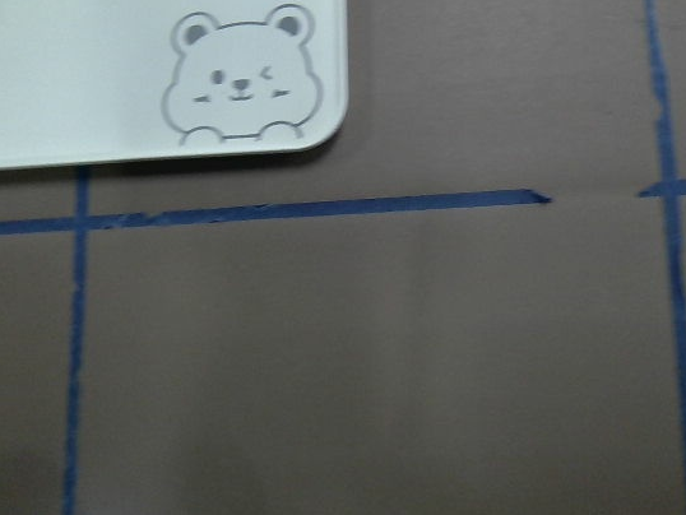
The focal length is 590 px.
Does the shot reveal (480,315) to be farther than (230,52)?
No

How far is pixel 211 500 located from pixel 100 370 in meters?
0.115

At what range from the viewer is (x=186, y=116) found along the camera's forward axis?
415 mm

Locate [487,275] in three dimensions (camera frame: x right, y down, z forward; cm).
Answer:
(9.4, 1.2, 38.2)

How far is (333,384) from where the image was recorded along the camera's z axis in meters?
0.387

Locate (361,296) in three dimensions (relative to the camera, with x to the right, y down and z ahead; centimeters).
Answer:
(1.2, 2.6, 39.0)

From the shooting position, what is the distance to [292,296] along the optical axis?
1.297 ft

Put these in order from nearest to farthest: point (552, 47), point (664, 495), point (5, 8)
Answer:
point (664, 495) < point (552, 47) < point (5, 8)

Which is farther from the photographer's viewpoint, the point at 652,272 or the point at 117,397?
the point at 117,397

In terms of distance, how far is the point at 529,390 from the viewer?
0.373 metres

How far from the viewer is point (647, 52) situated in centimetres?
38.4

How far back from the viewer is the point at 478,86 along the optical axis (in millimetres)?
395

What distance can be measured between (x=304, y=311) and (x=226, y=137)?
133 mm

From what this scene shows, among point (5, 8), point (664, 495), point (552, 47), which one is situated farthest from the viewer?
point (5, 8)

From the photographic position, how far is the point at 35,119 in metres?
0.428

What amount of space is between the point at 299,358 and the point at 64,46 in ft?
0.944

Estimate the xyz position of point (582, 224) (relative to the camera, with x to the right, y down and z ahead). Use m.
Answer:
(0.154, -0.021, 0.378)

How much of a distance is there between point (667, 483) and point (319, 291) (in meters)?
0.243

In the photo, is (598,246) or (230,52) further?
(230,52)

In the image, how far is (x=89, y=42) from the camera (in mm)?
430

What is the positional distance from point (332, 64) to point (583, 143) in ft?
0.580

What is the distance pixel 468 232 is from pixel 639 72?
6.09 inches

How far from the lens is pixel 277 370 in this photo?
0.392 meters
